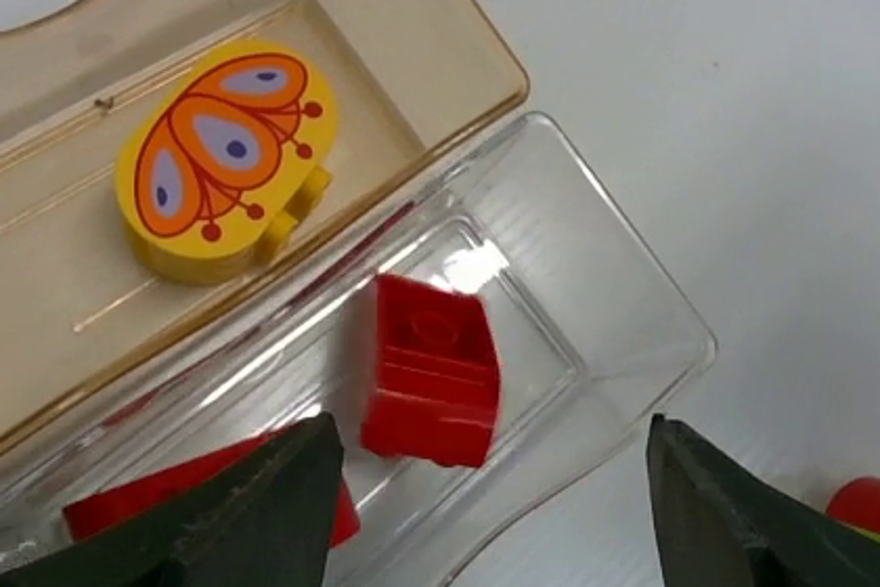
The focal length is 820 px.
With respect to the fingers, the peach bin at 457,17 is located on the left.
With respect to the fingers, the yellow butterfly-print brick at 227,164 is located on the left.
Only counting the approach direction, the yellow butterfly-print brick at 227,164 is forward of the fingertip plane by 8.2 cm.
